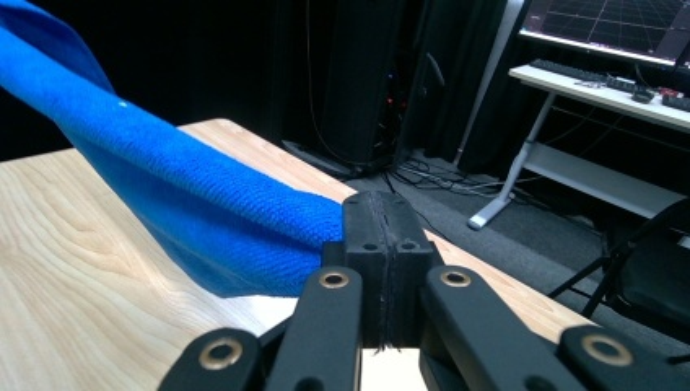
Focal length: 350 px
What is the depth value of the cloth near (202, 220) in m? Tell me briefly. It's about 0.14 metres away.
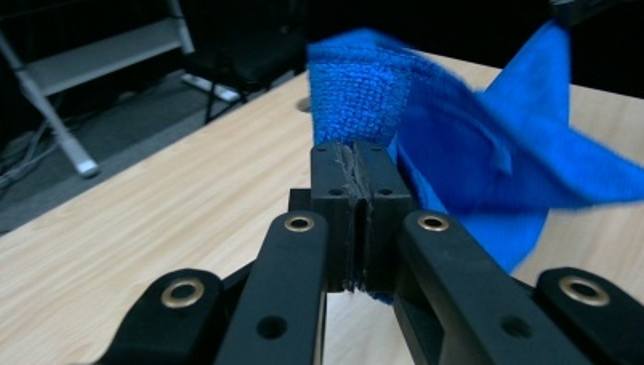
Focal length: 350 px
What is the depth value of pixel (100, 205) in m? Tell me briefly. It's about 0.37 metres away.
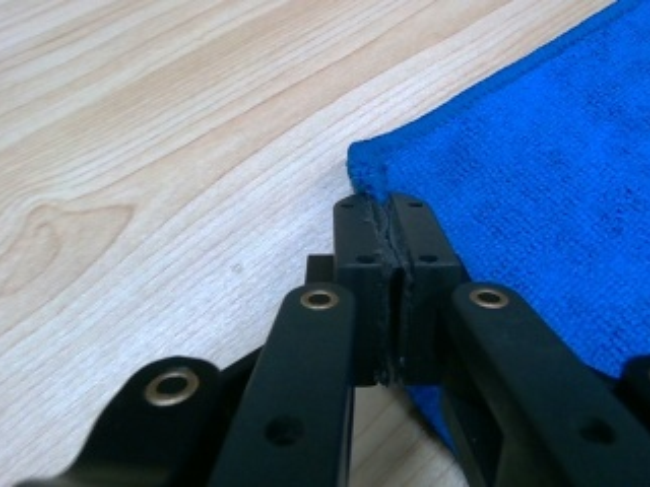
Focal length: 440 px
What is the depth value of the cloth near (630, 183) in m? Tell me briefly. It's about 0.12 metres away.
